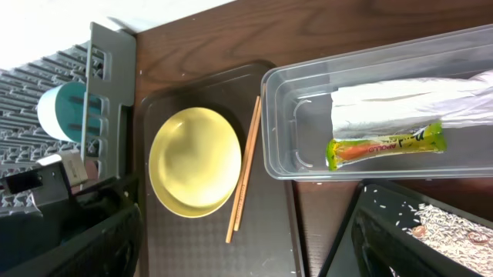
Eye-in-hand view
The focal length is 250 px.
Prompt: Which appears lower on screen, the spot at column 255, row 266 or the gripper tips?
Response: the spot at column 255, row 266

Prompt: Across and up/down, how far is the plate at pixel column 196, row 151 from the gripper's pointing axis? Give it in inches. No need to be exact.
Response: 3 in left / 5 in down

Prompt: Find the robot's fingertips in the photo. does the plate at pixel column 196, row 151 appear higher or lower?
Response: higher

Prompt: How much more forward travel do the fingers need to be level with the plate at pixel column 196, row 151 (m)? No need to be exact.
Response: 0.32 m

